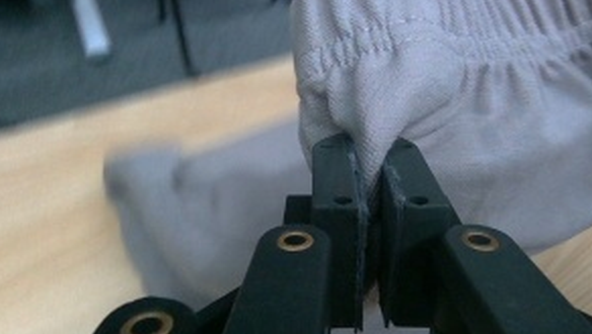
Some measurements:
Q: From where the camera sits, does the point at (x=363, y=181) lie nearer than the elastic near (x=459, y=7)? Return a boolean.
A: true
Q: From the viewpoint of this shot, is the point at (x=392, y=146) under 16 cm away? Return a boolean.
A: true
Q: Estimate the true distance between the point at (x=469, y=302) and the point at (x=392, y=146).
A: 48 mm
